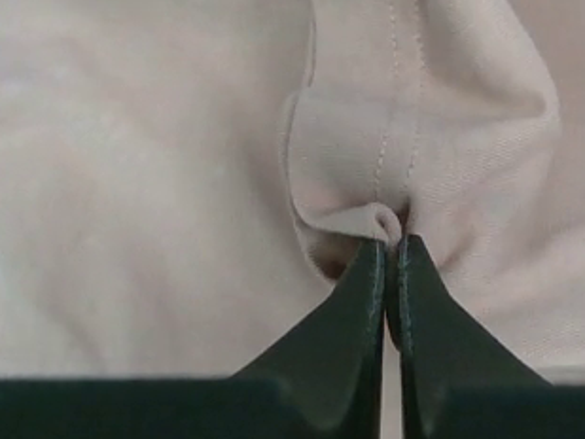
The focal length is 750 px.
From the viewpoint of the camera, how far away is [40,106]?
9.74 inches

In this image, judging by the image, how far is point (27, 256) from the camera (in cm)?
25.0

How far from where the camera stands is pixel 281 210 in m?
0.231

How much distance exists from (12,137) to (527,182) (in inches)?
6.42

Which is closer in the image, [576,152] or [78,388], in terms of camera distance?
[78,388]

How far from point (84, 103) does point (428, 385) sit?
0.634ft

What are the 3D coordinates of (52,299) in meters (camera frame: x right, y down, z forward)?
(-0.074, 0.024, 0.248)

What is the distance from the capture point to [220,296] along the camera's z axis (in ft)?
0.774

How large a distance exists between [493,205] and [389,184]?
3.2 cm

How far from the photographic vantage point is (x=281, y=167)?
9.05 inches

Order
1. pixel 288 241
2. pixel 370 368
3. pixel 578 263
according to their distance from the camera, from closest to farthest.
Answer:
pixel 370 368, pixel 578 263, pixel 288 241

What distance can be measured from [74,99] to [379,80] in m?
0.116

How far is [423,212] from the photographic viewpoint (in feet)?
0.554

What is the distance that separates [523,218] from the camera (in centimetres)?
19.8

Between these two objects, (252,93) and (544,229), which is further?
(252,93)

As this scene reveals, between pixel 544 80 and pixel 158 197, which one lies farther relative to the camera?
pixel 158 197

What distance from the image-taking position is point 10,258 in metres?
0.251

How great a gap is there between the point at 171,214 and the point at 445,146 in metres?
0.102

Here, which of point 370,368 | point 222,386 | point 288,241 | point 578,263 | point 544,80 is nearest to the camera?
point 222,386

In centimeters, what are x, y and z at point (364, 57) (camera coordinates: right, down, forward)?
(1.7, -3.7, 16.8)

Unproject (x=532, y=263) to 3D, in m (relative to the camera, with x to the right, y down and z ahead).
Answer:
(0.068, 0.013, 0.205)

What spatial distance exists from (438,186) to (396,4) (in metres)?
0.042

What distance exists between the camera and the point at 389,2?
16.3cm
